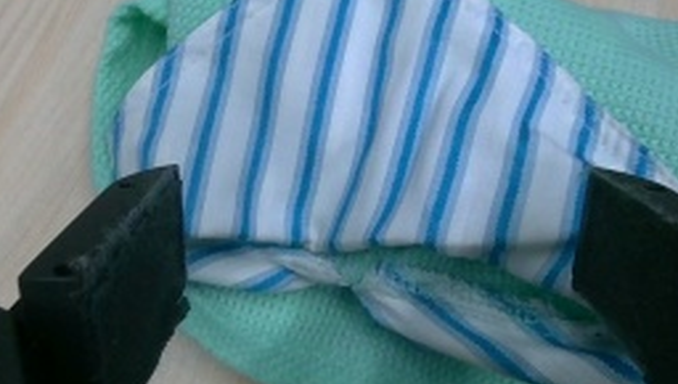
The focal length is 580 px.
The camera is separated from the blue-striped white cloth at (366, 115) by 138 mm.
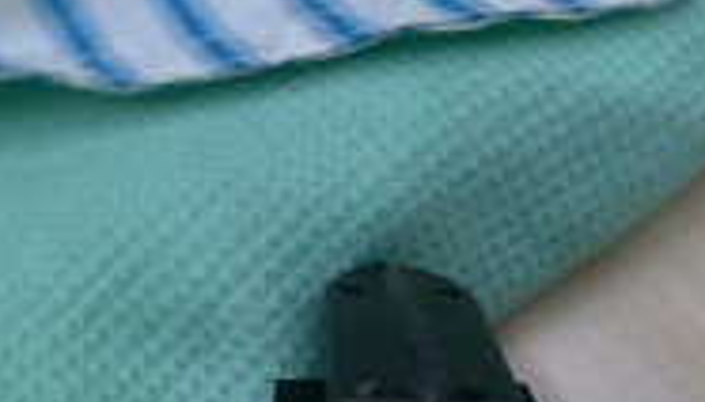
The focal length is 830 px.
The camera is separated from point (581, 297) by 124 mm.
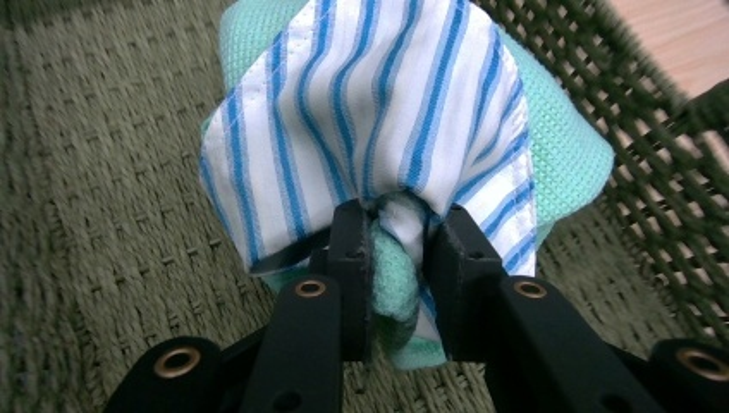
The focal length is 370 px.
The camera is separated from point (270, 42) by 116 mm.
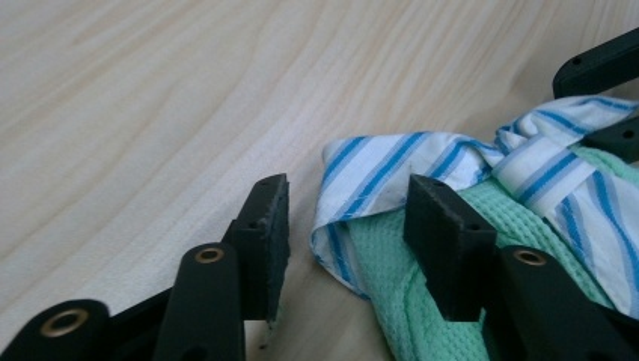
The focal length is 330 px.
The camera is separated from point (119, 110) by 130 mm.
